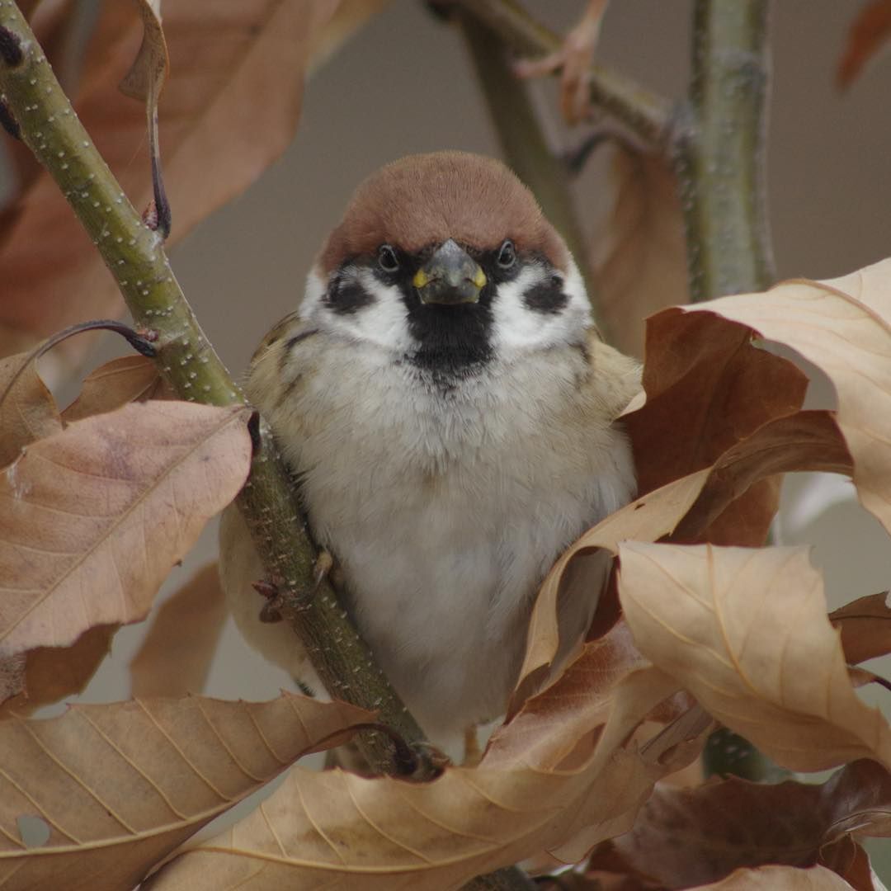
<question>Estimate the bird @ (443, 431)'s real width, not how big it looks in the image. I need it in mm. No need to be exact.</question>
<answer>Approx. 55 mm</answer>
